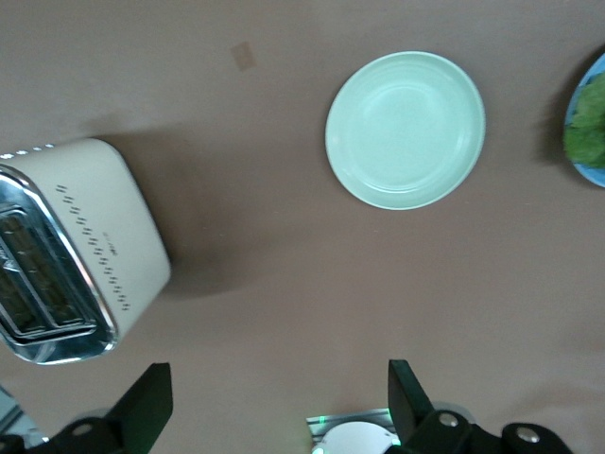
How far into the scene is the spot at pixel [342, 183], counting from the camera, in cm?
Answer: 49.6 centimetres
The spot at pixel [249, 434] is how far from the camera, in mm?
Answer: 747 millimetres
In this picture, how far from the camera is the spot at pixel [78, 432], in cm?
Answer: 10.1 centimetres
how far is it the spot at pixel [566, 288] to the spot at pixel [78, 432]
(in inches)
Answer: 26.0 inches
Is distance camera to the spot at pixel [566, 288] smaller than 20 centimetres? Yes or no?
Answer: No
